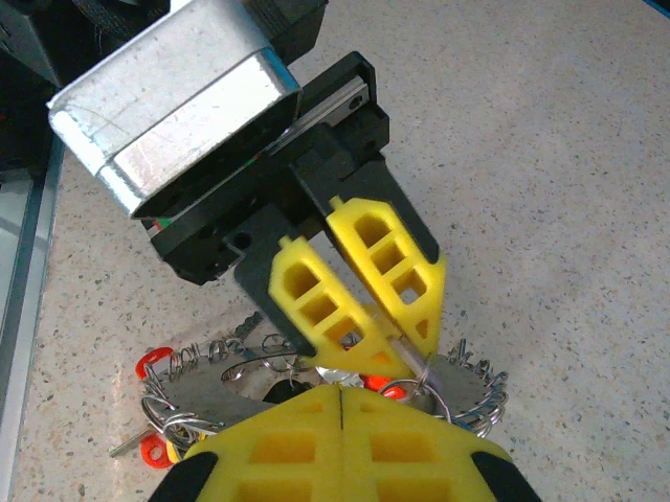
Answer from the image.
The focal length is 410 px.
Q1. Where along the depth axis is pixel (451,319), counting from the camera? Report lengths in inches. Digits only.
A1. 10.2

Q2. How far does the camera sit from pixel (585,338)? Report lengths in inches. Digits only.
A2. 10.1

Q3. If I'm looking through this camera, how far away is pixel (427,182)? Report lengths in inches. Digits only.
A3. 12.9

Q4. which one is more distant pixel (283,321) or pixel (209,98)
A4. pixel (283,321)

